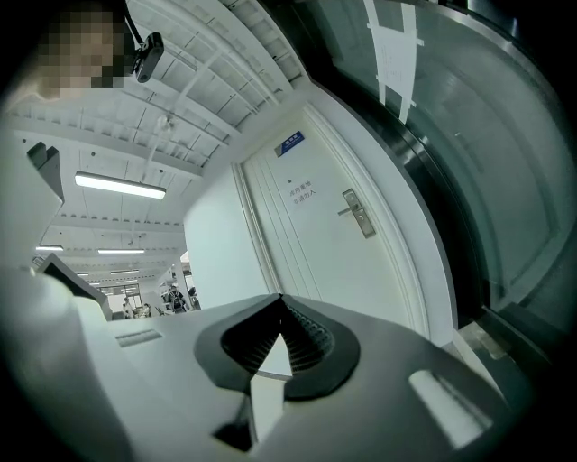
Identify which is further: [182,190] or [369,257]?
[182,190]

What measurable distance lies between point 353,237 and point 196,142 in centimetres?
218.4

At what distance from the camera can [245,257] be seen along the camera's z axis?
1298 mm

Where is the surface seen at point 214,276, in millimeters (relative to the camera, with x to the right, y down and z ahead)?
(-952, 638, 1593)

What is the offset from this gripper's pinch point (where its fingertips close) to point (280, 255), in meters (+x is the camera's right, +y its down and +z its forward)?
(-0.048, 0.189, 1.044)

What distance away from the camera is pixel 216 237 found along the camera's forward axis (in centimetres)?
156.5

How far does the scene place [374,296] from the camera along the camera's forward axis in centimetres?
76.9

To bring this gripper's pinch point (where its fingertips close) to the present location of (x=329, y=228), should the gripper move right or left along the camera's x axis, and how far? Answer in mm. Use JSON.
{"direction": "right", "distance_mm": 311}

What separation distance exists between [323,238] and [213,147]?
77.77 inches

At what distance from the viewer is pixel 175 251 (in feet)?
12.746

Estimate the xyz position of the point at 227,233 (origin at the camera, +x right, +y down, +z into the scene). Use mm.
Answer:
(-669, 64, 1455)

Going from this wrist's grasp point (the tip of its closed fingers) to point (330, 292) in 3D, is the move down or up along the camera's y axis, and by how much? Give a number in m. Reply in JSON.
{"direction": "down", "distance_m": 0.429}

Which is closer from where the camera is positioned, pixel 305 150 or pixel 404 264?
pixel 404 264

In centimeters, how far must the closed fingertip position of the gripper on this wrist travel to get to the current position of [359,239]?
88.8

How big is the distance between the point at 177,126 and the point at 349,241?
7.298ft

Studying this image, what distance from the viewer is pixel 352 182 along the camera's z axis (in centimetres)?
85.1

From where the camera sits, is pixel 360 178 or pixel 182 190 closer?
pixel 360 178

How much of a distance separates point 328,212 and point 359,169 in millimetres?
368

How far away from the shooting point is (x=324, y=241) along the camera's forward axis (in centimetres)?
96.8

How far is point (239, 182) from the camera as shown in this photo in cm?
137.7

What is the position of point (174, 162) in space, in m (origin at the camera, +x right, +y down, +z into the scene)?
(-1.639, -0.942, 1.530)

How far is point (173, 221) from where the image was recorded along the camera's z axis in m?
2.990

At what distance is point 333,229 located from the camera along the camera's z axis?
0.939 m

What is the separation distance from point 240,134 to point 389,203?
173.5 centimetres

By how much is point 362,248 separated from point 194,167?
95.97 inches

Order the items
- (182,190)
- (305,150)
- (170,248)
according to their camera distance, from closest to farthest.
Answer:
(305,150)
(182,190)
(170,248)

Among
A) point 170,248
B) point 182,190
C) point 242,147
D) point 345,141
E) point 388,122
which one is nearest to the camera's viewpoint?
point 388,122
